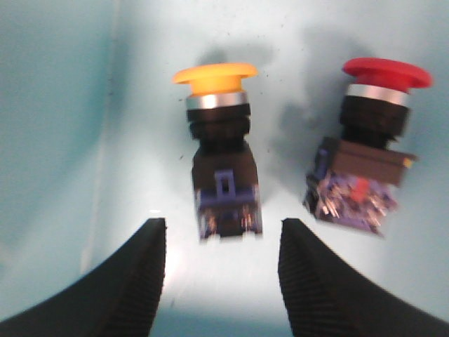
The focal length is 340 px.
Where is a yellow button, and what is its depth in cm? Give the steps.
Position in the image: (220, 77)
Edges: (176, 82), (256, 74)
Size in pixels = sqrt((256 - 176)**2 + (82 - 74)**2) = 80 px
Physical size ~ 3.5 cm
Distance = focal length * physical size / size in pixels = 340 * 3.5 / 80 = 14.9 cm
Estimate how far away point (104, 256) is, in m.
0.191
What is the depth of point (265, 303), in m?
0.194
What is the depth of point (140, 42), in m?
0.182
